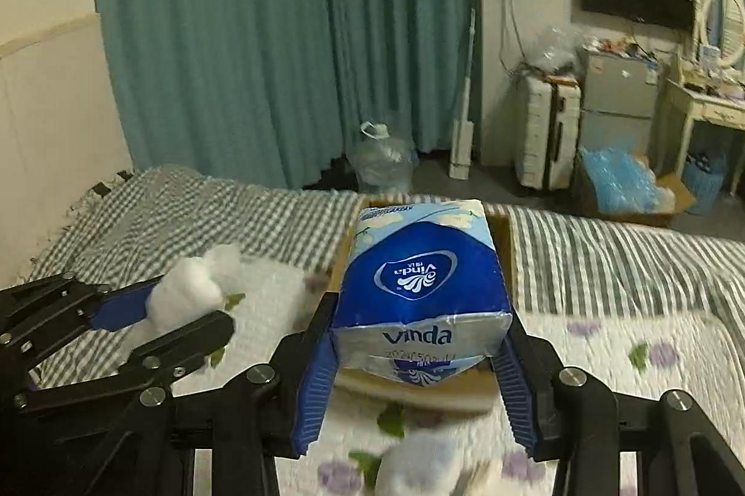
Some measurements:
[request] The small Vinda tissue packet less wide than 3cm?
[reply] no
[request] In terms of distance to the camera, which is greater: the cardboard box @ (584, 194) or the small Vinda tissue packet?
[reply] the cardboard box
